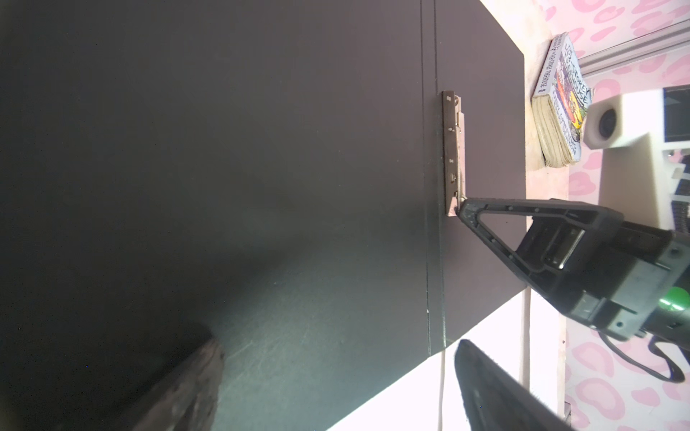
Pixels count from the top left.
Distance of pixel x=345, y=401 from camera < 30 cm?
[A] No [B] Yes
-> [B]
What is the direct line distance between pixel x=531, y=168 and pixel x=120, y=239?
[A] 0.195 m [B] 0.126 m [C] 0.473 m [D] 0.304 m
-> [C]
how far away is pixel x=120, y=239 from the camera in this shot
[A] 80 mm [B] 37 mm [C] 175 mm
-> [A]
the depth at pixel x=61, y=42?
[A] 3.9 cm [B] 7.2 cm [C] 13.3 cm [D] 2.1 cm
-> [B]
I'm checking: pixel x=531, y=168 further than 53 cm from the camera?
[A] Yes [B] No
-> [B]
